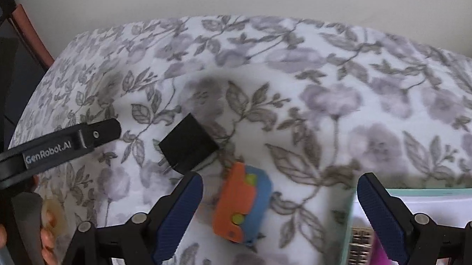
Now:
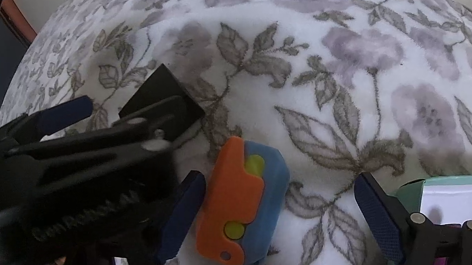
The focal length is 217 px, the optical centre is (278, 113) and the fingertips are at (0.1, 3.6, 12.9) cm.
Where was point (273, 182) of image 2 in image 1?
[262, 191]
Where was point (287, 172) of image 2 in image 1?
[271, 185]
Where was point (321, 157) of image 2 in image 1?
[294, 176]
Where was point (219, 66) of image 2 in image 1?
[229, 114]
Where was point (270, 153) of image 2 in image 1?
[261, 172]
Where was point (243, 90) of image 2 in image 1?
[245, 132]
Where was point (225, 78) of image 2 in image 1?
[233, 123]
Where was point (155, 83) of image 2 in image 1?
[185, 127]
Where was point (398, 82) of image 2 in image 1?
[354, 124]
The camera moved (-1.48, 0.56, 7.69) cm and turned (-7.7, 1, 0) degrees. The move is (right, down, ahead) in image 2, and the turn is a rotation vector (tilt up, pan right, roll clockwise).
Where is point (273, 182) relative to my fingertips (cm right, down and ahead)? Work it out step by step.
Same point in image 1: (262, 191)
Lens distortion: too large to triangulate
Estimated depth ~ 11.0 cm
Right of the camera ~ -0.3 cm
Down from the camera ~ 3.7 cm
Offset = (right, down, depth) - fingertips = (-0.3, 3.7, 11.0) - (0.1, 3.6, 12.9) = (-0.4, 0.1, -1.9) cm
Would the fingertips close on that exact spot? yes
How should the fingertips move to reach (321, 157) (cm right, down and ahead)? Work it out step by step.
Same point in image 1: (294, 176)
Lens distortion: small
Without the rotation = (294, 176) rotated by (7.7, -1, 0) degrees = (290, 145)
Parallax in x = 290 - 321 = -31 px
Pixels from centre = 290 - 278 = 12 px
Depth = (focal length * move right - pixels from centre * move ahead) / parallax = (217 * (-1.48) - 12 * 7.69) / (-31) = (-321.16 - 92.28) / (-31) = -413.44 / (-31) = 13.3 cm
Right of the camera = (x - centre x) * depth / focal length = (321 - 278) * 13.3 / 217 = 2.6 cm
Down from the camera = (y - centre y) * depth / focal length = (157 - 113) * 13.3 / 217 = 2.7 cm
Offset = (right, down, depth) - fingertips = (2.6, 2.7, 13.3) - (0.1, 3.6, 12.9) = (2.5, -0.9, 0.4) cm
Would the fingertips close on that exact spot? maybe
